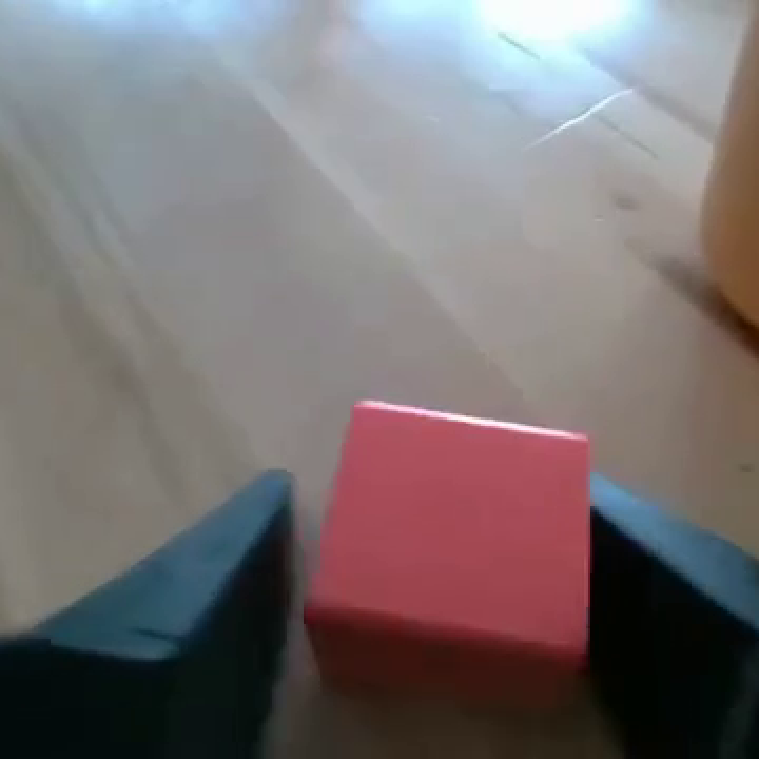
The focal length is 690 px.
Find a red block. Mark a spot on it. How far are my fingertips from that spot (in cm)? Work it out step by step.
Where the fingertips would meet: at (435, 498), depth ~ 10.9 cm
Red block: at (445, 612), depth ~ 7.4 cm
Ahead = object depth - fingertip depth = 7.4 - 10.9 = -3.5 cm
Right of the fingertips ~ -0.2 cm
Down from the fingertips ~ 0.7 cm
Straight-line distance = sqrt(ahead**2 + right**2 + down**2) = sqrt((-3.5)**2 + (-0.2)**2 + 0.7**2) = 3.6 cm
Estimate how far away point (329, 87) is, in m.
0.18
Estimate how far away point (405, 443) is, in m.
0.09
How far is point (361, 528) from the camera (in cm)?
8.0
